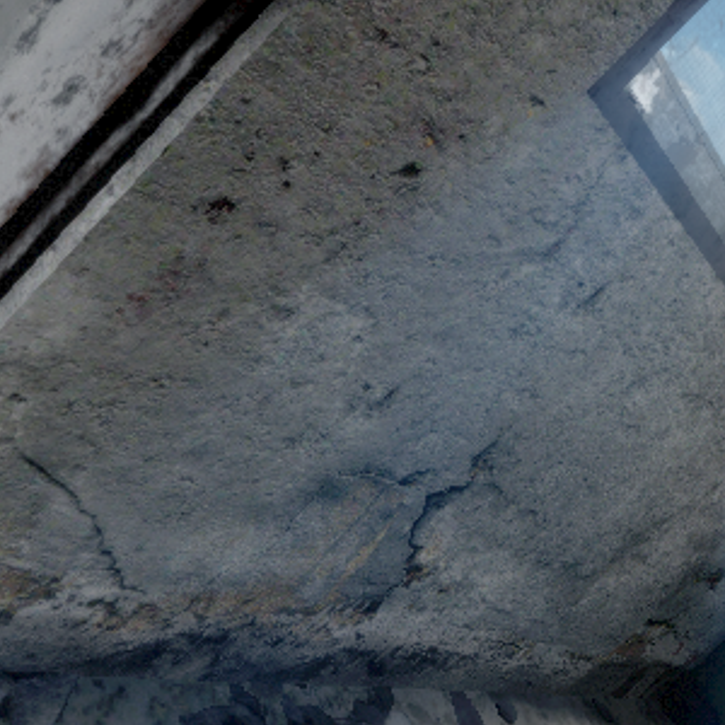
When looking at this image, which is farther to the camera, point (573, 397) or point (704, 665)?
point (704, 665)

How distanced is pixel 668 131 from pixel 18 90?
123ft

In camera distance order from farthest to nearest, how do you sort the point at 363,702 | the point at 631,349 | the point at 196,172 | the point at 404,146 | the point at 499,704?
the point at 499,704
the point at 363,702
the point at 631,349
the point at 404,146
the point at 196,172

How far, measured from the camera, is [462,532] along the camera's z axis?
11.4ft

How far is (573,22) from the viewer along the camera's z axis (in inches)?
78.0

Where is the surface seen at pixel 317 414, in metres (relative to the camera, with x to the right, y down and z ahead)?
(-0.12, 0.16, 2.62)

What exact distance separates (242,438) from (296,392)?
8.7 inches

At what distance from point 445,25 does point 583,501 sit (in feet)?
8.52

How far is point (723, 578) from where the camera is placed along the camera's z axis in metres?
5.45

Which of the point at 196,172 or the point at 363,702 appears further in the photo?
the point at 363,702

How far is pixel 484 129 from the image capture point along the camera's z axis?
2111 millimetres

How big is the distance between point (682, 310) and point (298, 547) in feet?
5.89

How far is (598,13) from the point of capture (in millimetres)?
1986

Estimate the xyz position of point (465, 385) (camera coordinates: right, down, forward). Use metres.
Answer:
(0.39, 0.08, 2.82)

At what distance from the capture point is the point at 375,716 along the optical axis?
3.90 meters

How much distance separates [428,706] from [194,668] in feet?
5.06

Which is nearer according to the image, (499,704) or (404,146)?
(404,146)

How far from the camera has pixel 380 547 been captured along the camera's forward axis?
328cm

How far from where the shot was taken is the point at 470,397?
9.42 feet

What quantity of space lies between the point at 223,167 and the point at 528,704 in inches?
170

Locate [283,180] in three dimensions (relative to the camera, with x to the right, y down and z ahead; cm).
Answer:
(-18, -47, 201)

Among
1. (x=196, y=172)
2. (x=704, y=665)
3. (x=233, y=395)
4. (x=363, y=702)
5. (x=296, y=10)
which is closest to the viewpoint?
(x=296, y=10)

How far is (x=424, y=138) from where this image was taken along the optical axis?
207 cm
